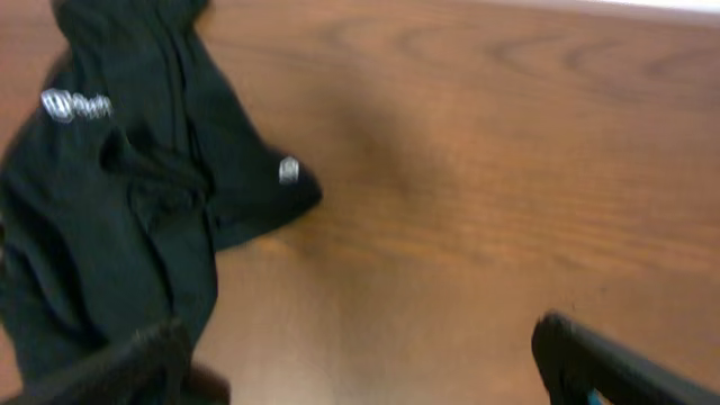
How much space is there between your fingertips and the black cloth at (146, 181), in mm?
Looks like 287 mm.
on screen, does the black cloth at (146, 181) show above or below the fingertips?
The black cloth at (146, 181) appears above the fingertips in the image.
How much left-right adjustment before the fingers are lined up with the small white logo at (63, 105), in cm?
27.7 cm left, roughly.
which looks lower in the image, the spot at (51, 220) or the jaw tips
The jaw tips are lower in the image.
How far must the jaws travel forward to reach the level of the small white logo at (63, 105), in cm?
About 26.9 cm.
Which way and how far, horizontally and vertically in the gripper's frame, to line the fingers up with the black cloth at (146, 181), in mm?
The gripper should go 184 mm left and 48 mm down.
